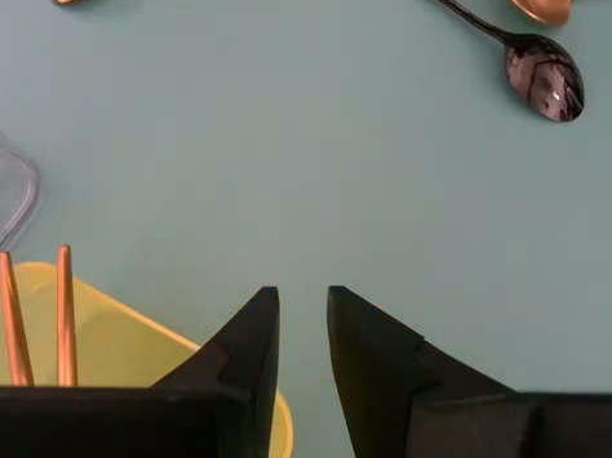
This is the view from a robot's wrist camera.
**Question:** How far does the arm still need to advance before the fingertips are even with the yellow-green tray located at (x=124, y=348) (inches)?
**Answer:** 3.1 in

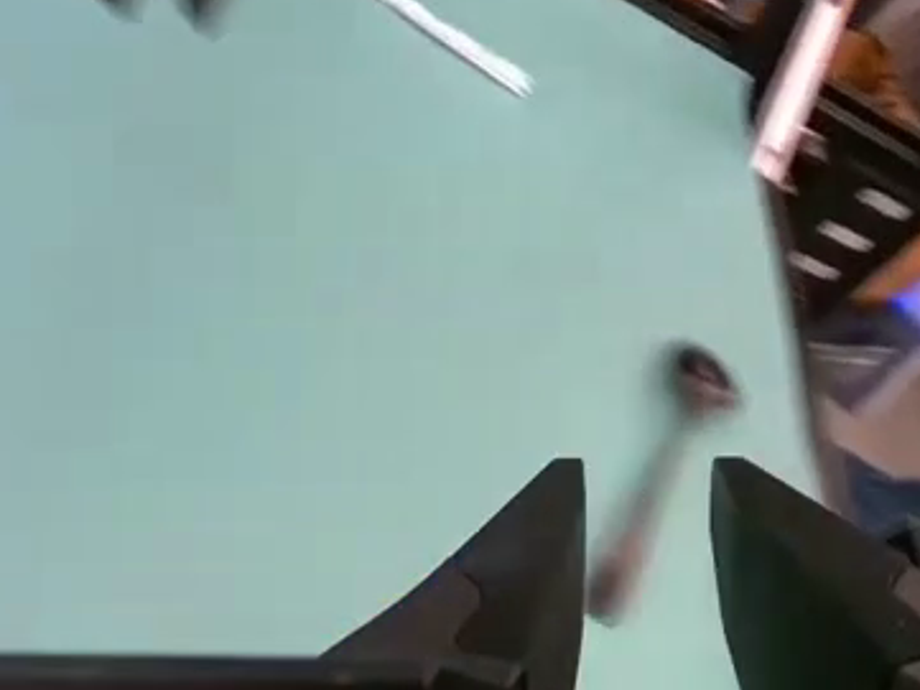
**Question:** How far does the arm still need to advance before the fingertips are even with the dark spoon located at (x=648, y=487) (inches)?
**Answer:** 8.4 in

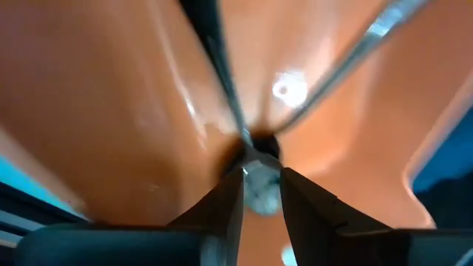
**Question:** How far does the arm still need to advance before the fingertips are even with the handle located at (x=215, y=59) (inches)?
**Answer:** 1.2 in

